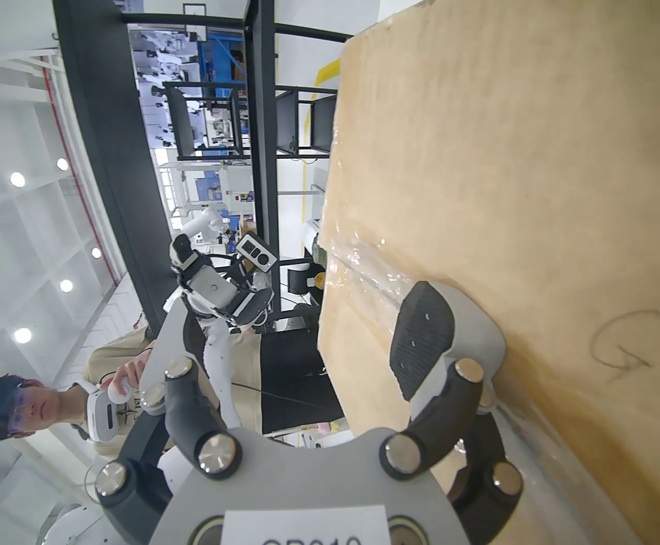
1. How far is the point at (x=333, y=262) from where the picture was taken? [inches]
7.5 inches.
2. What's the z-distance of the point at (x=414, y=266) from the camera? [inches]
4.6 inches.
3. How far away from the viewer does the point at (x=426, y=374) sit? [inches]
3.2 inches.
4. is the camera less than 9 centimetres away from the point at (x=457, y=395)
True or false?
True.
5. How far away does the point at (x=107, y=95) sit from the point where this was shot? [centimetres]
47.0 centimetres.
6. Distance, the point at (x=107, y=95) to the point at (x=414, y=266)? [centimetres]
68.9 centimetres.
